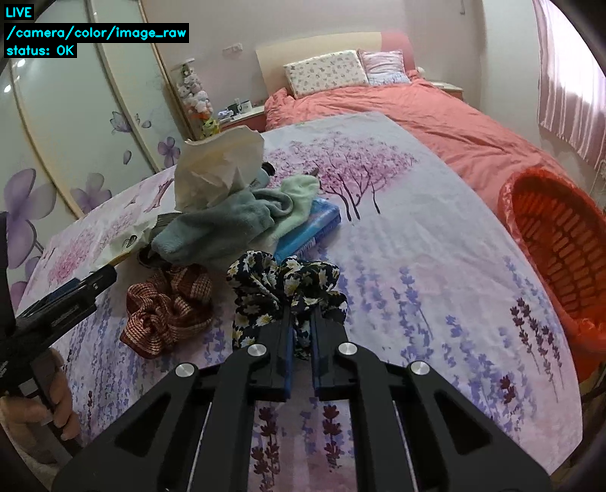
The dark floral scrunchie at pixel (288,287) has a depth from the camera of 4.3 inches.
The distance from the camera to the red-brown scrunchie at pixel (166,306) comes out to 5.6 inches.
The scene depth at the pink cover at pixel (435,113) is 40.3 inches.
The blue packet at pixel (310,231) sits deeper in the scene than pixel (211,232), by 1.0 inches.
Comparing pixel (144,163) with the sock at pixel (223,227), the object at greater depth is pixel (144,163).
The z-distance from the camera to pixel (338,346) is 2.9 inches.
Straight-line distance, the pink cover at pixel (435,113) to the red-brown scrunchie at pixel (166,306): 57.9 inches.
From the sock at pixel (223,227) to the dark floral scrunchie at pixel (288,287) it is 2.8 inches.
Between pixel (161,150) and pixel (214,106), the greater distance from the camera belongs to pixel (214,106).
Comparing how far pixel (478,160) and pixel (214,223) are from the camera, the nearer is pixel (214,223).
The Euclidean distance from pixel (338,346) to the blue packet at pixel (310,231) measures 4.4 inches.
